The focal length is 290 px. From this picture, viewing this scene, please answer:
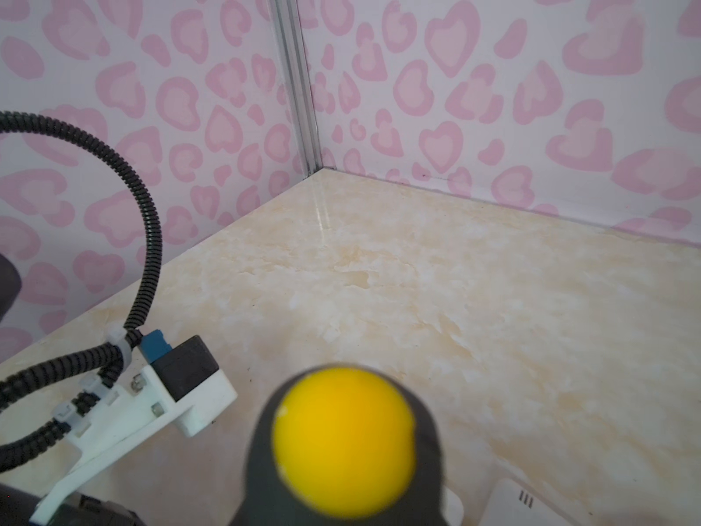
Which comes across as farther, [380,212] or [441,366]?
[380,212]

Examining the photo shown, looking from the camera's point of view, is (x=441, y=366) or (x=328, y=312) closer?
(x=441, y=366)

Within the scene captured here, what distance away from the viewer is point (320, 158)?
0.664m

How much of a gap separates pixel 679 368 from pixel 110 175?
651 millimetres

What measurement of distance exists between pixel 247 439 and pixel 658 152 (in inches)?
19.19

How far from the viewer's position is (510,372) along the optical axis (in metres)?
0.245

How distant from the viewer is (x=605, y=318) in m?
0.273

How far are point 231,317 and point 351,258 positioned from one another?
158 millimetres

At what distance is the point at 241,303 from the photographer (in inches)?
13.37

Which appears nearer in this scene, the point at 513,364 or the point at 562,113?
the point at 513,364

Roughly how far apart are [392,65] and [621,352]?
0.443m

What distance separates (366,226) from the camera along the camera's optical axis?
1.417 ft

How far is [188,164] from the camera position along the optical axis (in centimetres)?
48.6

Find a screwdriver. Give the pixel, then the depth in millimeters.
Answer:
(344, 442), 60 millimeters

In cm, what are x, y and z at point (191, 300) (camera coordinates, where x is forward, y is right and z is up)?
(35.3, -19.7, -4.4)

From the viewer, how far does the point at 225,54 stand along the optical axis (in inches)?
18.84

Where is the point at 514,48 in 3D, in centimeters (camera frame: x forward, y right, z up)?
(36.6, 19.5, 24.1)

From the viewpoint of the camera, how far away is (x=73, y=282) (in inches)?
16.13
